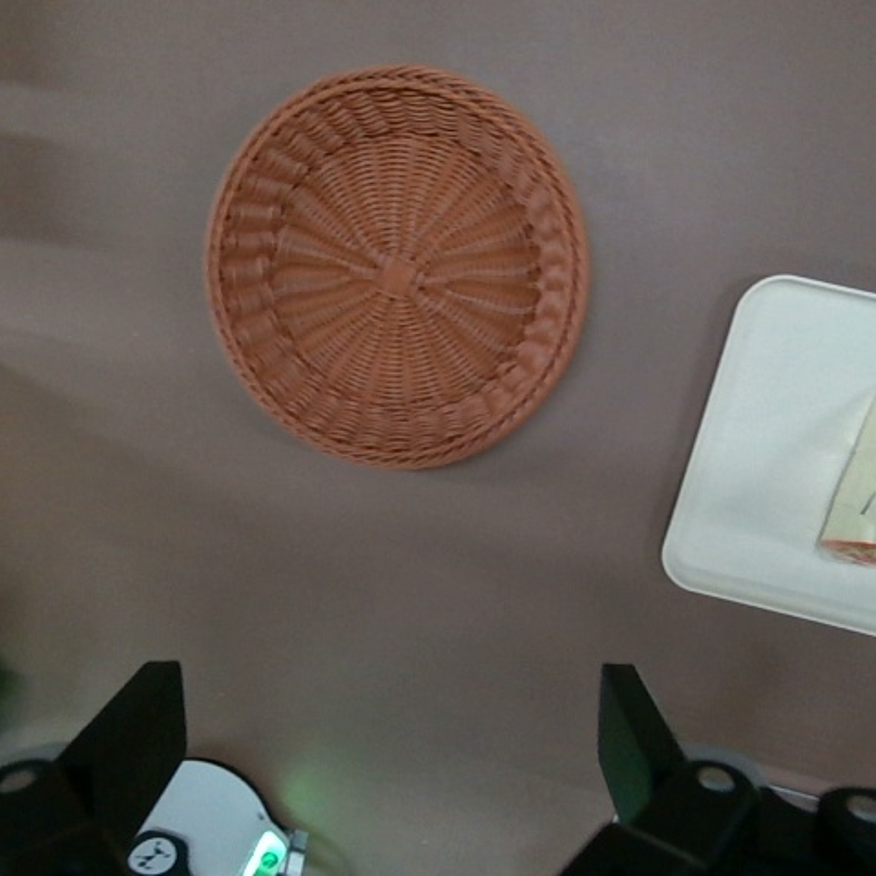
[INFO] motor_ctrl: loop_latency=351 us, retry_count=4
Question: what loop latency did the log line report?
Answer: The log reported a loop latency of 351 us.

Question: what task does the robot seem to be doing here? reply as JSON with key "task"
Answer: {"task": "probably picking up or placing an item on the tabletop"}

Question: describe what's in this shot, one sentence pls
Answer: A gripper's black fingers are at the bottom edge, above a greyish-brown surface with a round woven basket and a white tray holding a partly visible pale item.

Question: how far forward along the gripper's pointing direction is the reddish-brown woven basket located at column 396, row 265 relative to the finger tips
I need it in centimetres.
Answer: roughly 42.9 cm

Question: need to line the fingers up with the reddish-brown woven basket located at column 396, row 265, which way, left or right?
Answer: left

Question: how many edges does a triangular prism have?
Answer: A triangular prism has nine edges.

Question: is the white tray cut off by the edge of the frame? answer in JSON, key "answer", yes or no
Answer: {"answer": "yes"}

